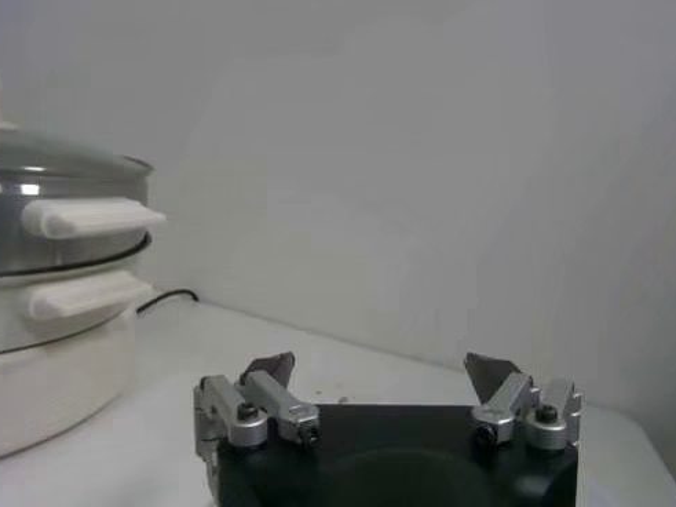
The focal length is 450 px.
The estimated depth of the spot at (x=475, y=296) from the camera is 58 cm.
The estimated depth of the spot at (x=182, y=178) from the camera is 70 cm.
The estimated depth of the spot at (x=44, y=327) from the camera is 34 cm.
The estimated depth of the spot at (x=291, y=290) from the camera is 67 cm.
